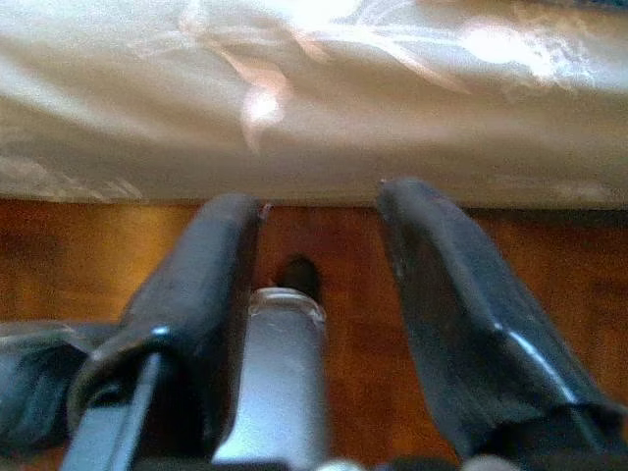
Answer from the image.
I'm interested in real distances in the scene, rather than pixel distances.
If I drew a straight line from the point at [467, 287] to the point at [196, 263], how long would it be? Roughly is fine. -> 4 centimetres or so.
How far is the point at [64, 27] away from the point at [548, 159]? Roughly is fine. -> Best guess: 28 centimetres.
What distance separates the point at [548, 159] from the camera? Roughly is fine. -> 22 centimetres from the camera.
